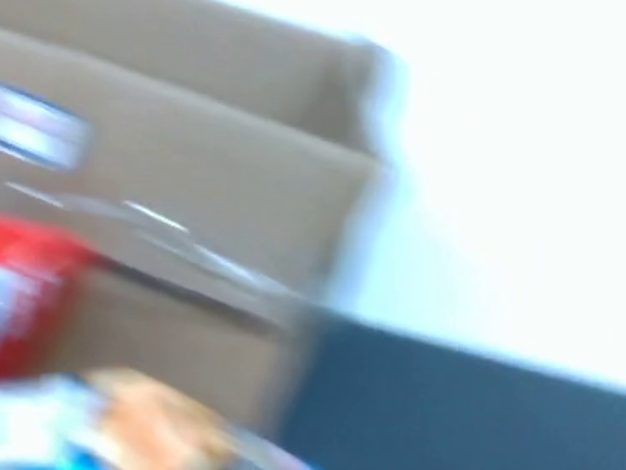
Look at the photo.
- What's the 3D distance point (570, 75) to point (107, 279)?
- About 27.2 centimetres.
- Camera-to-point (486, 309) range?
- About 63.1 centimetres.
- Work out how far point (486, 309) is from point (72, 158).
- About 31.0 centimetres.
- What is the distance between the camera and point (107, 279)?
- About 44.0 centimetres.
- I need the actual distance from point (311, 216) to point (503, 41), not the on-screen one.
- About 19.4 centimetres.
